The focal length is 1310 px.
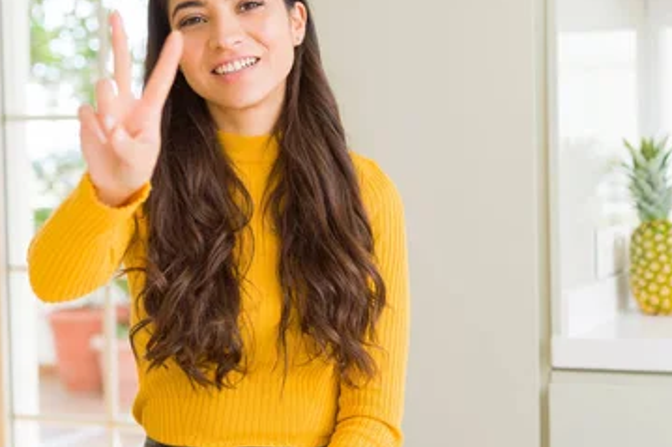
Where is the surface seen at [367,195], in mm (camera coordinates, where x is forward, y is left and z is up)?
(1794, -44, 38)

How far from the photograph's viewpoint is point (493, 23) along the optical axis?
7.89 feet

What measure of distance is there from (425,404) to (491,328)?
199mm

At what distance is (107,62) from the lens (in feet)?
10.2

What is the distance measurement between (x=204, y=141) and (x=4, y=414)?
156cm

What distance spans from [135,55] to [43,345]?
6.55 m

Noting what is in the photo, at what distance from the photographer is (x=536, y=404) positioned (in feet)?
7.96

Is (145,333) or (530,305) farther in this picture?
(530,305)

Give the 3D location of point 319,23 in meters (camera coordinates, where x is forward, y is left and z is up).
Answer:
(2.53, 0.03, 0.39)

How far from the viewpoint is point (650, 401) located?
2.38m

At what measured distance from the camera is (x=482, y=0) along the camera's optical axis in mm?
2408

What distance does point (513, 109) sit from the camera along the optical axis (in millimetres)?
2403

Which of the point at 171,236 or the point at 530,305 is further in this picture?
the point at 530,305

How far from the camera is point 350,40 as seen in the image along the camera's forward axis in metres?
2.52

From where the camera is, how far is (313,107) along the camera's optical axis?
179 centimetres

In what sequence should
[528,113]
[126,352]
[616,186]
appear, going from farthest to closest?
[126,352] → [616,186] → [528,113]

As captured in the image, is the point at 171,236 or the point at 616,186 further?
the point at 616,186

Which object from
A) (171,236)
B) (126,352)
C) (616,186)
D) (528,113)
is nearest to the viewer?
(171,236)

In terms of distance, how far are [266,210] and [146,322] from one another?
21 centimetres

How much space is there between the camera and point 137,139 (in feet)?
4.02

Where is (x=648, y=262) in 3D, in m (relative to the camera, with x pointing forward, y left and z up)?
(2.71, -0.65, -0.08)

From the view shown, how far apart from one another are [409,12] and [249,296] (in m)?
0.95

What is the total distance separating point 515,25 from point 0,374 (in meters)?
1.47
